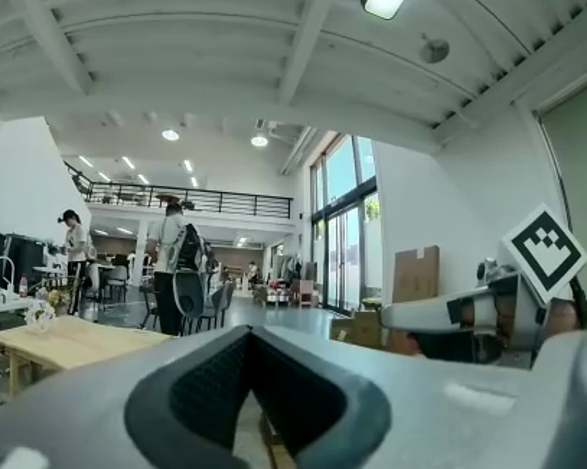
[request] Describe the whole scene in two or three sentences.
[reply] A gripper with dark jaws is in the foreground of a bright, high-ceilinged indoor space with white walls and an upper level behind a black railing. A few people are standing among tables and chairs on the left, and tall windows let in daylight. On the right there are cardboard boxes and a black-and-white square marker on another device.
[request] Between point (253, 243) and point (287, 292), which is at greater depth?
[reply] point (253, 243)
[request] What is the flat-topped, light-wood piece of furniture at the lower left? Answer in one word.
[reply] Table
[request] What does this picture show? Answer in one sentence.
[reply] It shows a gripper's-eye view of a large, bright room with people, tables, chairs, tall windows and a railed upper level.
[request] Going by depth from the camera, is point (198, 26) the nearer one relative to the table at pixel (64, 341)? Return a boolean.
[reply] false
